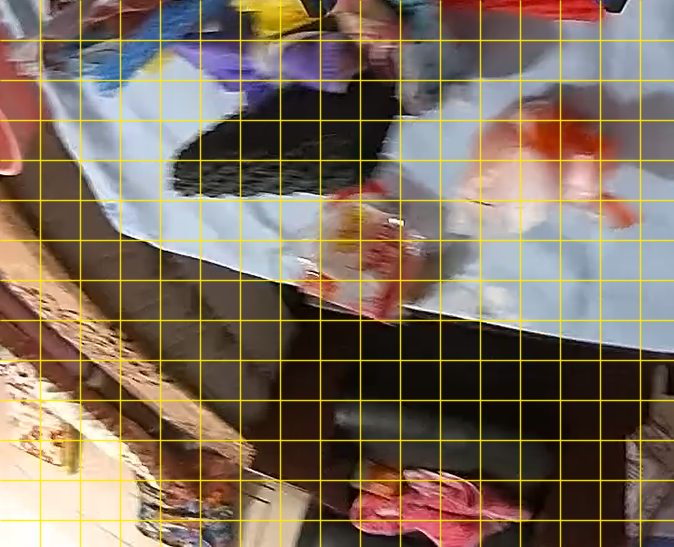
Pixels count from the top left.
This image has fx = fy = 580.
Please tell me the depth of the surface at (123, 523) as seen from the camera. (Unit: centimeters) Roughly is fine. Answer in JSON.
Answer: {"answer_cm": 201}
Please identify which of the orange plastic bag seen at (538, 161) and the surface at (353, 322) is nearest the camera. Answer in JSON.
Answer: {"answer": "orange plastic bag seen at (538, 161)"}
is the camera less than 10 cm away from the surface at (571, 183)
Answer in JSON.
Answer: {"answer": false}
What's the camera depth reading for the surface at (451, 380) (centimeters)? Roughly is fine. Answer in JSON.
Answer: {"answer_cm": 142}
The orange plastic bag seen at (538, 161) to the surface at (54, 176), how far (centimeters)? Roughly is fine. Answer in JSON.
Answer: {"answer_cm": 77}
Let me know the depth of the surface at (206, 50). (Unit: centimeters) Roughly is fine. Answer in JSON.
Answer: {"answer_cm": 24}
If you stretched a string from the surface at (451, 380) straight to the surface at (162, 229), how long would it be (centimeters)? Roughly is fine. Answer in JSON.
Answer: {"answer_cm": 110}
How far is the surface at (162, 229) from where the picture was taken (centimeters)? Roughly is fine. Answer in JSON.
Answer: {"answer_cm": 45}
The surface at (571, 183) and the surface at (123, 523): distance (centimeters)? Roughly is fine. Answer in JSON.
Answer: {"answer_cm": 229}
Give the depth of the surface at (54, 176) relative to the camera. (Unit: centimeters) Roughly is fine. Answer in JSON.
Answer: {"answer_cm": 78}
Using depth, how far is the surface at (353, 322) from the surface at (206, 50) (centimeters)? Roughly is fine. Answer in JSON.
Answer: {"answer_cm": 135}
